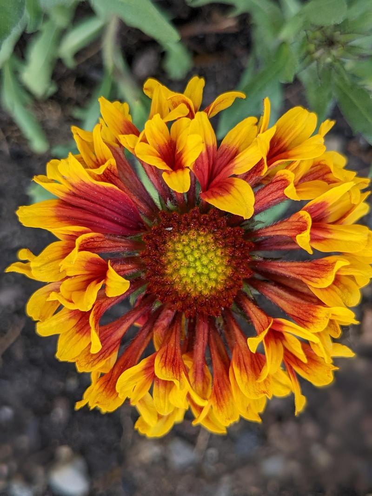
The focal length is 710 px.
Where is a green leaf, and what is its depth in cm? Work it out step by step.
Pixel: (257, 91)
Edge pixels: (218, 135), (288, 47)
Size in pixels = sqrt((288 - 218)^2 + (135 - 47)^2) = 112 px
True size ≈ 2.6 cm
Distance from the camera = focal length * true size / size in pixels = 710 * 2.6 / 112 = 16.5 cm
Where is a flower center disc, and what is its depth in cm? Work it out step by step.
Pixel: (195, 261)
Edge pixels: (150, 231), (238, 289)
Size in pixels = sqrt((238 - 150)^2 + (289 - 231)^2) = 105 px
True size ≈ 2.2 cm
Distance from the camera = focal length * true size / size in pixels = 710 * 2.2 / 105 = 14.9 cm
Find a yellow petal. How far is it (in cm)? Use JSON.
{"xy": [231, 197], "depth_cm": 13.4}
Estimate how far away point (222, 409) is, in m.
0.144
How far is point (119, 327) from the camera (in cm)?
14.8
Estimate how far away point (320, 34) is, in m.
0.157
